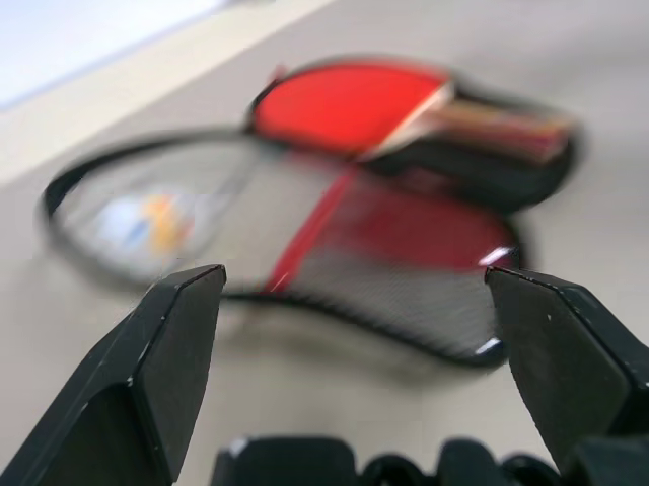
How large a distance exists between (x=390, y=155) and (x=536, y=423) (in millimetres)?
241

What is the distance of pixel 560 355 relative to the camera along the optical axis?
7.3 cm

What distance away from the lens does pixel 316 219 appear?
261mm

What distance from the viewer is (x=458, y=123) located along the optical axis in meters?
0.30

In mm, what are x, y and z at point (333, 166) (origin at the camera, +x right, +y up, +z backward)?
(5, 62, -302)

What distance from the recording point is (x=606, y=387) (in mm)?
62

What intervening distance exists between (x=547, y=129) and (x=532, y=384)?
0.843ft

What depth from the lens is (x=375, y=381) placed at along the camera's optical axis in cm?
18.3

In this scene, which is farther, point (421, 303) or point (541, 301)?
point (421, 303)

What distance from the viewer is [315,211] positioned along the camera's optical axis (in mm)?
271

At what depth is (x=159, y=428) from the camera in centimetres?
6.3

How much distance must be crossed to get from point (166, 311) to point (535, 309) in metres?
0.07

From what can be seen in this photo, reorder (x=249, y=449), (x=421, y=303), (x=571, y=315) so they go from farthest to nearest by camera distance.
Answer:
1. (x=421, y=303)
2. (x=571, y=315)
3. (x=249, y=449)

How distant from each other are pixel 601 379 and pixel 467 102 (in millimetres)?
323

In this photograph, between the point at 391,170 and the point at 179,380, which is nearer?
the point at 179,380

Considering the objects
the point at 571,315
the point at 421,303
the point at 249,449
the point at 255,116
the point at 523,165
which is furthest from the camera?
the point at 255,116

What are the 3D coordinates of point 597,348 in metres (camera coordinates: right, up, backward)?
(0.043, -0.016, -0.063)

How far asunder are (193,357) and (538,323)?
6.9cm

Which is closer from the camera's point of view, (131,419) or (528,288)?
(131,419)

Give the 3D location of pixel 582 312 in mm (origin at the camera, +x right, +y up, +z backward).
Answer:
(45, -11, -70)

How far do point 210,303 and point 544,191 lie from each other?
0.24 metres

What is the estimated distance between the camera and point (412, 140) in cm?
30.8

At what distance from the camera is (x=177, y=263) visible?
0.26 metres
